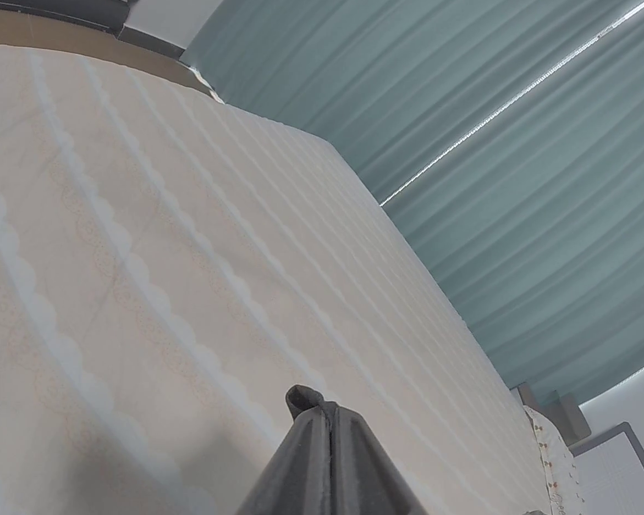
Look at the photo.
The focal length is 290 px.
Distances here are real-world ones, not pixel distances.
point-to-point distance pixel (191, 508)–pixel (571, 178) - 63 inches
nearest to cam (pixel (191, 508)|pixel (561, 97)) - pixel (191, 508)
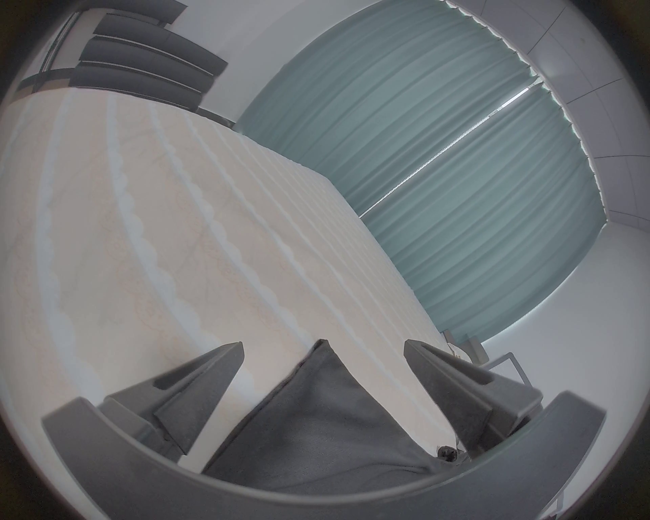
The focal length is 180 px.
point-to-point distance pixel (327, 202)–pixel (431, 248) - 41 inches
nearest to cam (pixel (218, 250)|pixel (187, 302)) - pixel (187, 302)
